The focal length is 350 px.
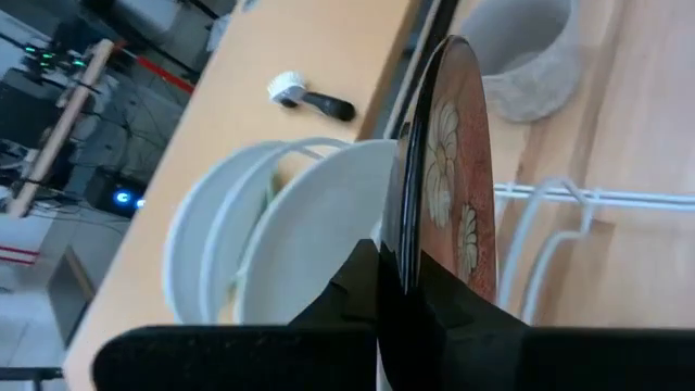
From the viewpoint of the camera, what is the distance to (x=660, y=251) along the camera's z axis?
259 mm

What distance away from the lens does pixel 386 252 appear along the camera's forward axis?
0.312ft

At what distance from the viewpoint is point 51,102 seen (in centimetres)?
256.7

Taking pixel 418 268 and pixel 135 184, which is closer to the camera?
pixel 418 268

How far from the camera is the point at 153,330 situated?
3.6 centimetres

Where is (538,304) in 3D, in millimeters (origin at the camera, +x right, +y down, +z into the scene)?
(159, 90, 296)

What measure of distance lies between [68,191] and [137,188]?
0.52 m

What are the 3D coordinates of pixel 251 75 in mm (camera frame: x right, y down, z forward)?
(-240, -299, 850)

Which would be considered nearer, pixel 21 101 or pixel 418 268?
pixel 418 268

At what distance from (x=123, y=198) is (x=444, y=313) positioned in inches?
122.40

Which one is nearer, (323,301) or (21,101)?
(323,301)

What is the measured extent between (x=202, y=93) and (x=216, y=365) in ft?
3.70

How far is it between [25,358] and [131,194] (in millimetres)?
1991

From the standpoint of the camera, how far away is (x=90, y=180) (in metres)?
2.65

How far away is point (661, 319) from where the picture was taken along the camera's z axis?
0.24 meters

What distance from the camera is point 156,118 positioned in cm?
292.4

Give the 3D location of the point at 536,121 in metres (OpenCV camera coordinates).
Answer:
(0.190, -0.079, 0.356)

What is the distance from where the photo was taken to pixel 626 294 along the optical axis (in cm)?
26.2

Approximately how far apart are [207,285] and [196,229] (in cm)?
4.0

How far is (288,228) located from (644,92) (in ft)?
1.07

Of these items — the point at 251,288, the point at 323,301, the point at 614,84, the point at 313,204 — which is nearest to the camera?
the point at 323,301

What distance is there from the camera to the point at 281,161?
2.060 feet

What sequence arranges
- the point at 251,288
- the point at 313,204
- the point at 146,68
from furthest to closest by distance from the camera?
the point at 146,68 > the point at 313,204 > the point at 251,288
